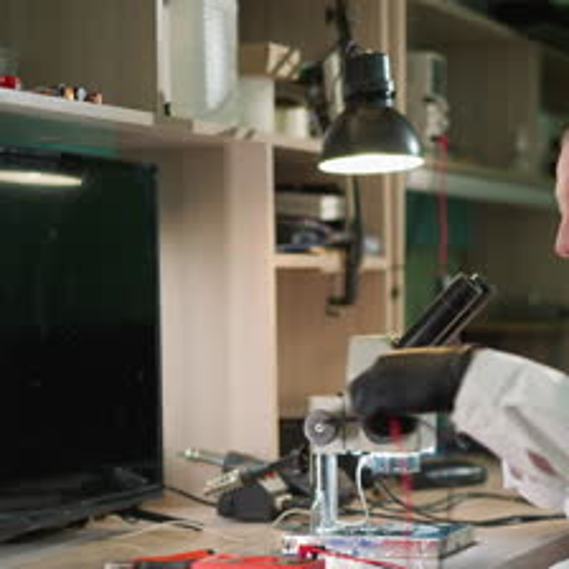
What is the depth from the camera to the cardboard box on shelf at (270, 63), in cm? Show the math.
Edges: (239, 56), (302, 64)
Physical span parallel to the image plane ≈ 11.0 cm
Span in the image = √((302 − 239)² + (64 − 56)²) = 64 px
Focal length ≈ 1240 px
Depth = focal length × physical span ÷ span in the image = 1240 × 11.0 ÷ 64 = 213.1 cm
